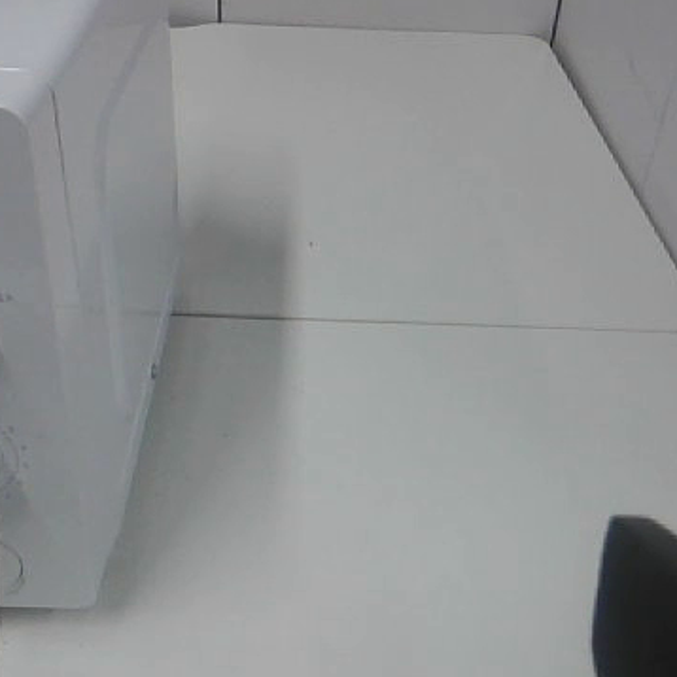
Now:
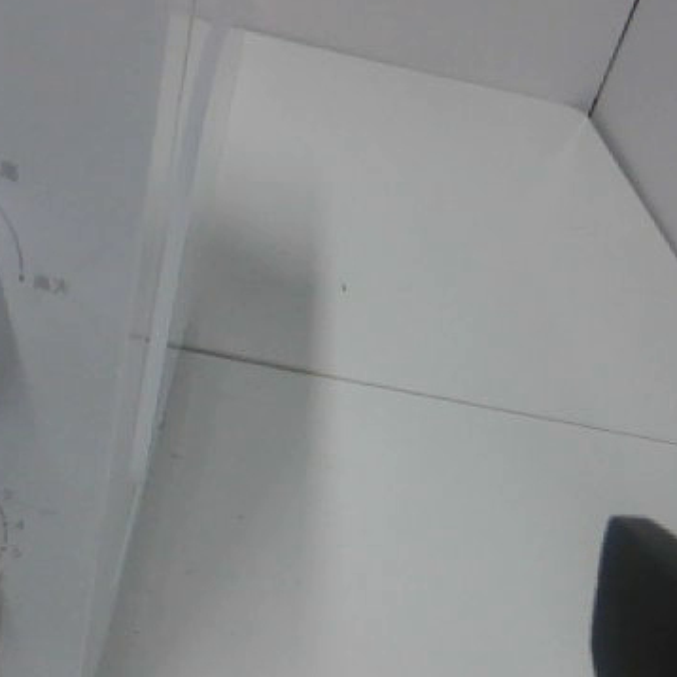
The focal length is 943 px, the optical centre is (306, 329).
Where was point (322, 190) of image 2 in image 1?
[295, 158]
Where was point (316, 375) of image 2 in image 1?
[287, 319]
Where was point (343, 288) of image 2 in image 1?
[310, 243]
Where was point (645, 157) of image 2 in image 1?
[592, 75]
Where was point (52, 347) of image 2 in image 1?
[12, 335]
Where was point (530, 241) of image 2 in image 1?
[481, 173]
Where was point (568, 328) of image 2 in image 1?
[507, 246]
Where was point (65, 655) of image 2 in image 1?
[75, 531]
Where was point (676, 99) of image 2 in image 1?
[608, 19]
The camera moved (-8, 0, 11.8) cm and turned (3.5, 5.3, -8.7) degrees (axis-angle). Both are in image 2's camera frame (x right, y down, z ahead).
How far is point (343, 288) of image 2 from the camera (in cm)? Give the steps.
In image 1: (310, 243)
Lens distortion: small
Corrected for the turn = (310, 243) rotated by (-3.5, -5.3, 8.7) degrees = (232, 295)
Shift in x = 232 − 343 = -111 px
Pixels from centre = 232 − 306 = -74 px
Depth = (focal length × move right − pixels from centre × move ahead) ÷ shift = (943 × (-8) − (-74) × 11.8) ÷ (-111) = (-7544 − (-873.2)) ÷ (-111) = -6670.8 ÷ (-111) = 60.1 cm
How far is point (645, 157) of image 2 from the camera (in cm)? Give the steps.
In image 1: (592, 75)
Lens distortion: small
Corrected for the turn = (592, 75) rotated by (-3.5, -5.3, 8.7) degrees = (526, 179)
Shift in x = 526 − 645 = -119 px
Pixels from centre = 526 − 306 = 220 px
Depth = (focal length × move right − pixels from centre × move ahead) ÷ shift = (943 × (-8) − 220 × 11.8) ÷ (-119) = (-7544 − 2596) ÷ (-119) = -10140 ÷ (-119) = 85.2 cm
